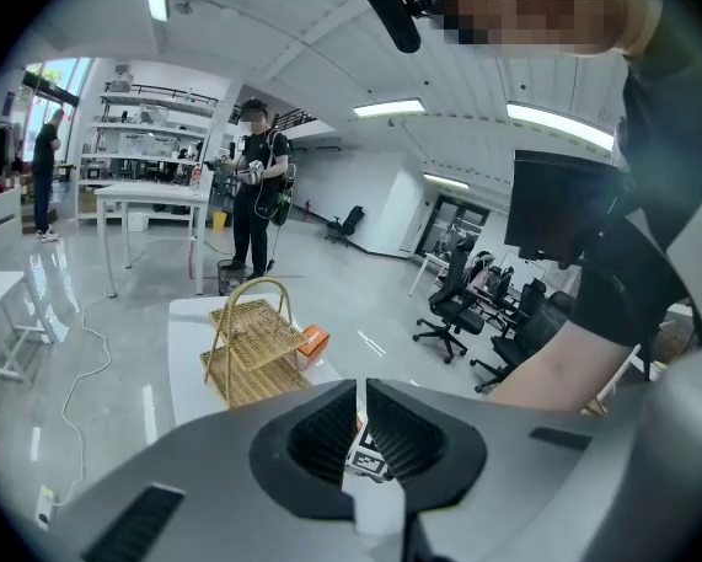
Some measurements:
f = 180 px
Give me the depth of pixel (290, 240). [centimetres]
347.8 cm.
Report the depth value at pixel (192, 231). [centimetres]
229.5 cm.
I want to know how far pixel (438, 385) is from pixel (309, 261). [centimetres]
233.6 cm.
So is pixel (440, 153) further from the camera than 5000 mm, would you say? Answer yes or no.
No.
